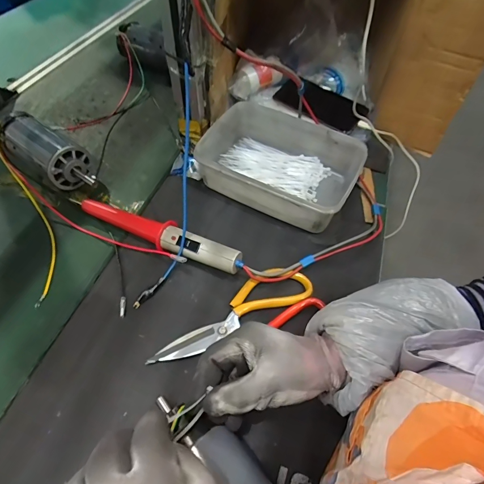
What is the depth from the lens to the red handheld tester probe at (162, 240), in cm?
44.5
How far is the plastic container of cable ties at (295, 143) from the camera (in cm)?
50.0
